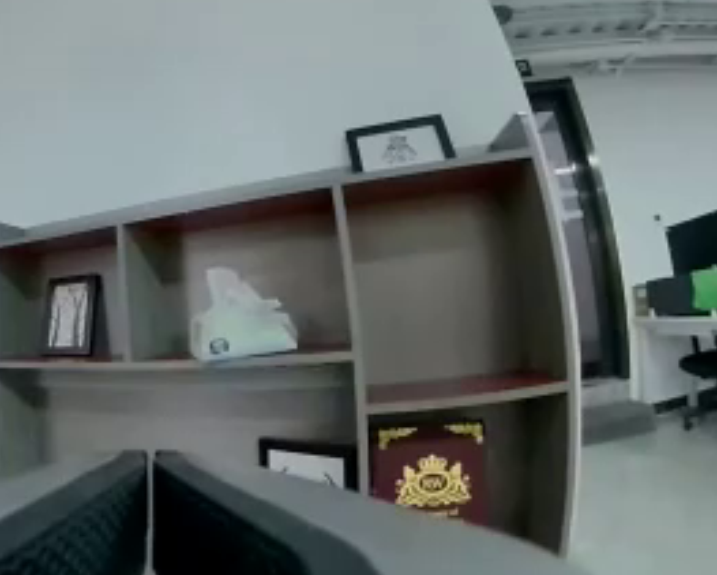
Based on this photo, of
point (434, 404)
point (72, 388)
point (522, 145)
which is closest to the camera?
point (434, 404)

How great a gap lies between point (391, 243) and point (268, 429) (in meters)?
0.337

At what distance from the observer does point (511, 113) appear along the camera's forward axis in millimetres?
678

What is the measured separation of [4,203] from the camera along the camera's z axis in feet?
2.080

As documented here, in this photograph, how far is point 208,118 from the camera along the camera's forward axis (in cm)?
65.8

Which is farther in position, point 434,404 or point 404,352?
point 404,352

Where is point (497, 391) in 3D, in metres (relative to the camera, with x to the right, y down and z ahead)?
(0.167, 0.119, 0.523)

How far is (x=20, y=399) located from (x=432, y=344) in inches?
28.42

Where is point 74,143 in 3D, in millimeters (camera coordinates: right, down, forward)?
(-535, -295, 647)

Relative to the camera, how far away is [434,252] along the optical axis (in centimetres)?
65.4

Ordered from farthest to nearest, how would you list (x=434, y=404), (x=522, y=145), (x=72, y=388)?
(x=72, y=388) → (x=522, y=145) → (x=434, y=404)

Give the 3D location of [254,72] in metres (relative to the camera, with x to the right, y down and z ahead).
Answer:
(-0.156, -0.380, 0.666)

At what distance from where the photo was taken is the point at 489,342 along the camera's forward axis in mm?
652

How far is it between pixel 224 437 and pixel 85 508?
61.7 centimetres

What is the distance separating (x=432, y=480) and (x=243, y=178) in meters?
0.529

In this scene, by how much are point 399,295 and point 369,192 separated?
16.3 cm

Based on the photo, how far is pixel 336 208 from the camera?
0.521 metres

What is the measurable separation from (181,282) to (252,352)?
0.219 meters

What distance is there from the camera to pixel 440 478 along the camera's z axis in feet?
1.889

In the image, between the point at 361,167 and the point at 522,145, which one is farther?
the point at 361,167

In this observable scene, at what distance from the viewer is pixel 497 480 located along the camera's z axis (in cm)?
62.6

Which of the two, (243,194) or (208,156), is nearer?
(243,194)

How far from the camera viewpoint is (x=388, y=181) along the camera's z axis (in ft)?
1.792
